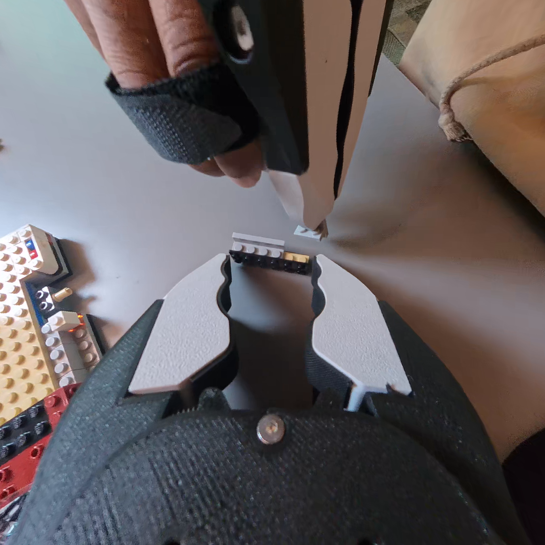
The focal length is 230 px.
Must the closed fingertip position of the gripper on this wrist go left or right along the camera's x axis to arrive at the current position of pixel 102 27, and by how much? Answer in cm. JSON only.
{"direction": "left", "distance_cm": 4.0}

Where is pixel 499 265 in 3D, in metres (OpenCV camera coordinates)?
(0.142, -0.005, 0.142)

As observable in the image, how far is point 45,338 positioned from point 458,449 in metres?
0.184

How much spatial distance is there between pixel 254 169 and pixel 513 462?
184 millimetres

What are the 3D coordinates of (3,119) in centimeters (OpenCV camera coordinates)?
(-23.4, -13.4, 19.9)

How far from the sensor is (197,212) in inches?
6.47

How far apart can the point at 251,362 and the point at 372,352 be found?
81 millimetres

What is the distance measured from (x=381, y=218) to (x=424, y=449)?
0.138 metres

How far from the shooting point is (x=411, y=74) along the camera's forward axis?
0.200 meters

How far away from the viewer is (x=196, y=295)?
0.094 metres

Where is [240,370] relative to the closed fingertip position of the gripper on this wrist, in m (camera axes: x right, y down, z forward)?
(-0.018, 0.066, -0.011)

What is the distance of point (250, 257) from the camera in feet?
0.463

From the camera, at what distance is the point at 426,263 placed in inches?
5.72

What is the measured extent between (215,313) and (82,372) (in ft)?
0.334

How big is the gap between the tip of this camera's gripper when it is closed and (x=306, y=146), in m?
0.083

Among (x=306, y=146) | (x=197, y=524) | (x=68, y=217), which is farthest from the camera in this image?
(x=68, y=217)

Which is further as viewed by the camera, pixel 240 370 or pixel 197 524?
pixel 240 370

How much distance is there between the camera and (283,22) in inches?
1.66

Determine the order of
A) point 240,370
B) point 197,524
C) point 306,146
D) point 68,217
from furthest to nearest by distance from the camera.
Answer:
point 68,217 > point 240,370 > point 306,146 > point 197,524

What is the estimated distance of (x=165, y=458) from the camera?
1.78 inches

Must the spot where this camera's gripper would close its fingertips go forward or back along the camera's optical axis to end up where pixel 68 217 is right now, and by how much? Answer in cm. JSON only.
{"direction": "forward", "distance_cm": 2.4}

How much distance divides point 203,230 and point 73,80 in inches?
8.04

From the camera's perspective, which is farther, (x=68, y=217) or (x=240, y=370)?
(x=68, y=217)

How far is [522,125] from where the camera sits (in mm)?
130

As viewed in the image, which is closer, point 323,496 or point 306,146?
point 323,496

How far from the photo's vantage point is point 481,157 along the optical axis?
0.541 feet

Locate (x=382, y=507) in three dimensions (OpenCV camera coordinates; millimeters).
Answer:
(19, 41, 40)
